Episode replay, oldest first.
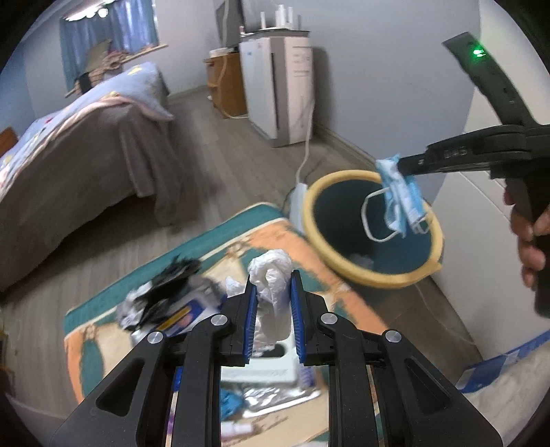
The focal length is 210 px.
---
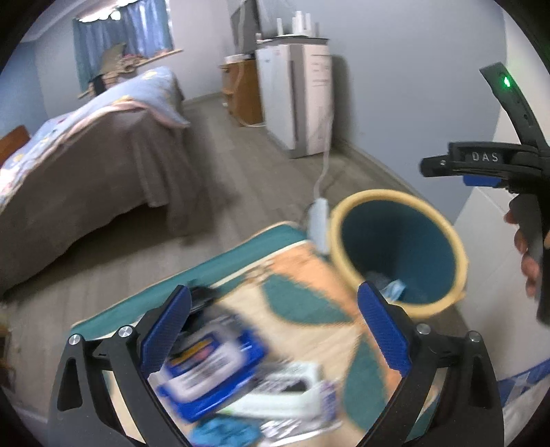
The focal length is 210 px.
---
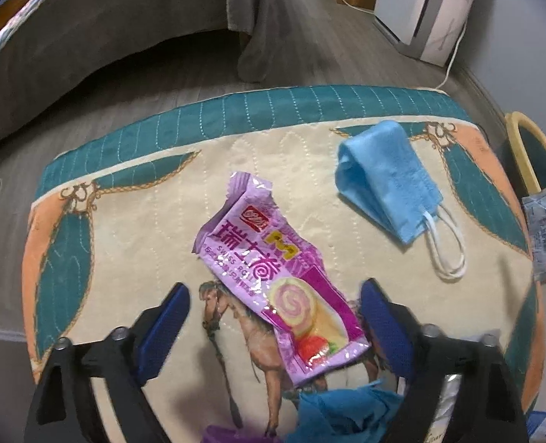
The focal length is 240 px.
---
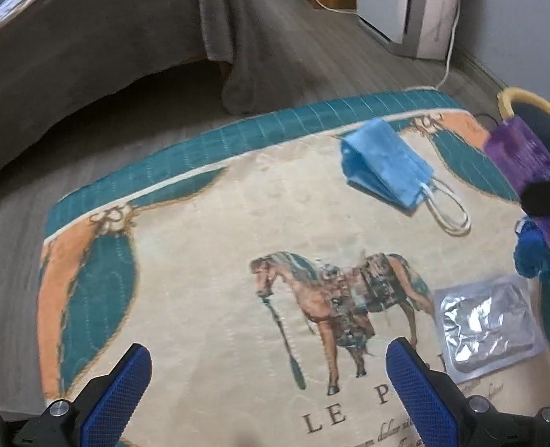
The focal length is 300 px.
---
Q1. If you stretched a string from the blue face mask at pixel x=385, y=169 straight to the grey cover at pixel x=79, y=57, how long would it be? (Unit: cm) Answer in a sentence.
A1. The distance of the blue face mask at pixel x=385, y=169 from the grey cover at pixel x=79, y=57 is about 70.7 cm.

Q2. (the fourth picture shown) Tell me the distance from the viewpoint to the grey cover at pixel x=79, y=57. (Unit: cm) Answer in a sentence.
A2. The depth of the grey cover at pixel x=79, y=57 is 49.8 cm.

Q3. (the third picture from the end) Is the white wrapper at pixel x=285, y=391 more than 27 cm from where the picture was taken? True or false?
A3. false

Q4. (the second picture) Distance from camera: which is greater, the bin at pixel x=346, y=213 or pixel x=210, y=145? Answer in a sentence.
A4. Depth comparison of the bin at pixel x=346, y=213 and pixel x=210, y=145: the farther is pixel x=210, y=145.

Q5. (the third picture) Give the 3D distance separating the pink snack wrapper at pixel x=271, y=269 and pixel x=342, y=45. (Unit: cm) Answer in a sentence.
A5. As the crow flies, the pink snack wrapper at pixel x=271, y=269 to pixel x=342, y=45 is 85.8 cm.

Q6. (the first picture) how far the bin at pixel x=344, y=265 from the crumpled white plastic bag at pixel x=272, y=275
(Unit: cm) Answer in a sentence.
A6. Between the bin at pixel x=344, y=265 and the crumpled white plastic bag at pixel x=272, y=275, the distance is 17.8 cm.

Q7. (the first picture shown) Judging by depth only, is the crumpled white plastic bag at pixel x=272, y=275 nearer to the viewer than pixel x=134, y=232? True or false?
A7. true

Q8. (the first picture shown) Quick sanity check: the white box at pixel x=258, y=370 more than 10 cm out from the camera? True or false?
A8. true

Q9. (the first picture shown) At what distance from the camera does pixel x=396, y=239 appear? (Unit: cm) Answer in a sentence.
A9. From the lens, pixel x=396, y=239 is about 42.5 cm away.

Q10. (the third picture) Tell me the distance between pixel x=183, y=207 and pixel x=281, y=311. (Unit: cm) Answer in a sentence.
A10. The estimated distance from pixel x=281, y=311 to pixel x=183, y=207 is 9.3 cm.

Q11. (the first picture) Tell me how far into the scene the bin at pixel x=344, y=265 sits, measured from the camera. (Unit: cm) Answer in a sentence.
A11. The depth of the bin at pixel x=344, y=265 is 26.3 cm.

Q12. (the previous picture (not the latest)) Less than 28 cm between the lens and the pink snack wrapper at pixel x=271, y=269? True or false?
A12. true

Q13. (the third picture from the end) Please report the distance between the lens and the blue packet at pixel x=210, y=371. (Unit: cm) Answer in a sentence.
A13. The image puts the blue packet at pixel x=210, y=371 at a depth of 17.9 cm.

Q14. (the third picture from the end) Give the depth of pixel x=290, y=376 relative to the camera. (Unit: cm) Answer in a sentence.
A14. Measured from the camera, pixel x=290, y=376 is 19.2 cm away.

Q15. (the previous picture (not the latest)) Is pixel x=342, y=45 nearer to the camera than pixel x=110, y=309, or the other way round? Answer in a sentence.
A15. Of pixel x=110, y=309 and pixel x=342, y=45, nearest the camera position is pixel x=110, y=309.

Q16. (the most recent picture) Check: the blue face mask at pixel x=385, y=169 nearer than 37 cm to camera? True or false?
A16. true

